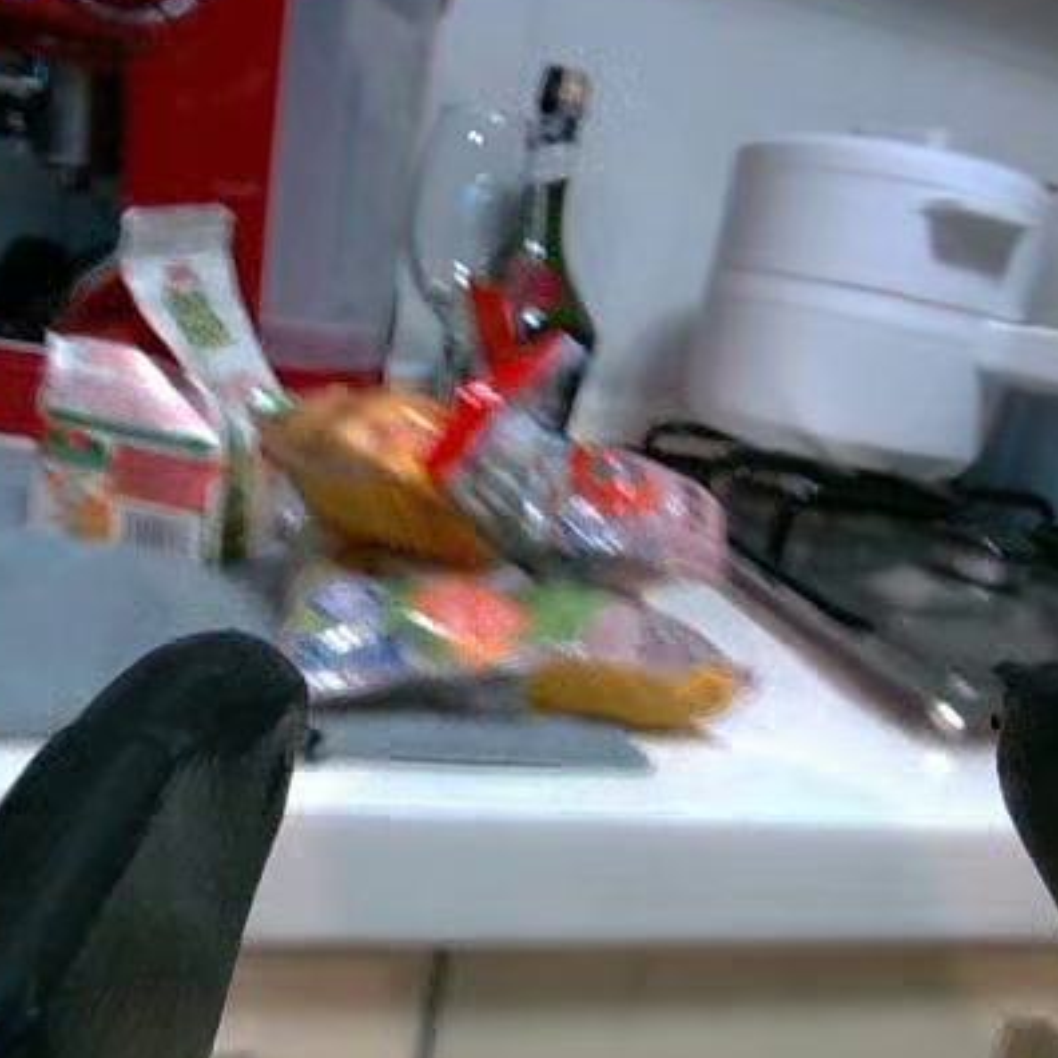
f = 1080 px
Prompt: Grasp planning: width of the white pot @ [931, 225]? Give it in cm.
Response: 7.6 cm

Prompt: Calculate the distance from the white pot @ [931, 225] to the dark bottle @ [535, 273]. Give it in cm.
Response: 23.2 cm

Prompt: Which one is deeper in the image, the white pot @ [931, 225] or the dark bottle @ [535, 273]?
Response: the dark bottle

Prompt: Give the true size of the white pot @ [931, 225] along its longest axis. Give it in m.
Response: 0.177 m

